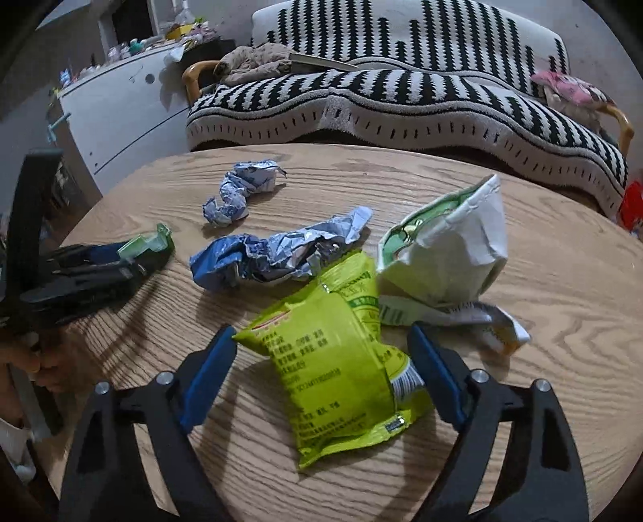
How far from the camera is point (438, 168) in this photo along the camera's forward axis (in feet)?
0.782

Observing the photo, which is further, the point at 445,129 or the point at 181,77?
the point at 181,77

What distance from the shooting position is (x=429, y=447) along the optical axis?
88 millimetres

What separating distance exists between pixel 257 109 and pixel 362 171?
0.581 meters

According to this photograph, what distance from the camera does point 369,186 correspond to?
22.5 cm

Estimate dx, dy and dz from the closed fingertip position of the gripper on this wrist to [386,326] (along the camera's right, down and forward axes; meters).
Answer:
(0.036, -0.001, 0.006)

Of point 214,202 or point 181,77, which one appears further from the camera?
point 181,77

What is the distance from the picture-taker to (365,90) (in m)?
0.518

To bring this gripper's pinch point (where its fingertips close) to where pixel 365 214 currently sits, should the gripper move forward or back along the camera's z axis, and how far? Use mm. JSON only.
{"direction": "forward", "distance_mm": 47}

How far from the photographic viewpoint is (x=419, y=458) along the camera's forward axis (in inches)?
3.34

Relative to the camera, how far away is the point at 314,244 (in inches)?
5.95

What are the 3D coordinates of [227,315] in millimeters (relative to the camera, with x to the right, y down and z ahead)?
(-63, 34, 153)

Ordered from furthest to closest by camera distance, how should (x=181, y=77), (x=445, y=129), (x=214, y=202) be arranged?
(x=181, y=77), (x=445, y=129), (x=214, y=202)

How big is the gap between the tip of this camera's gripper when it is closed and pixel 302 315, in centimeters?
3.6

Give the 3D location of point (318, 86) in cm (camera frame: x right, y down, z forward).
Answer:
(-1.2, -49.1, 55.7)

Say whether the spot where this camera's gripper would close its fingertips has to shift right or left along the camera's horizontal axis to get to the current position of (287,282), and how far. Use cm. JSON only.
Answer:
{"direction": "left", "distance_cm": 2.4}

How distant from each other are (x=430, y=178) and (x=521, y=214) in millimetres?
103

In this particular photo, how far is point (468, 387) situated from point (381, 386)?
0.032m

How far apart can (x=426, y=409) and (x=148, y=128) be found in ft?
4.901

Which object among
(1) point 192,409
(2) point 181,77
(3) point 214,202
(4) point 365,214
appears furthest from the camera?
(2) point 181,77

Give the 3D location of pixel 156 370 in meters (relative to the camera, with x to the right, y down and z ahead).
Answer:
(-0.112, 0.073, 0.128)

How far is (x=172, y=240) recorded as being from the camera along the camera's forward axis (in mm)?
203

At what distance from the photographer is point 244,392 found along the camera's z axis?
0.389 feet

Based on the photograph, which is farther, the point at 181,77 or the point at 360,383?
the point at 181,77

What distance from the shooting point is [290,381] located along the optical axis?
0.083 meters

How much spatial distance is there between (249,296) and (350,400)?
0.340ft

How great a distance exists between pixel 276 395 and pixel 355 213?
13.1 cm
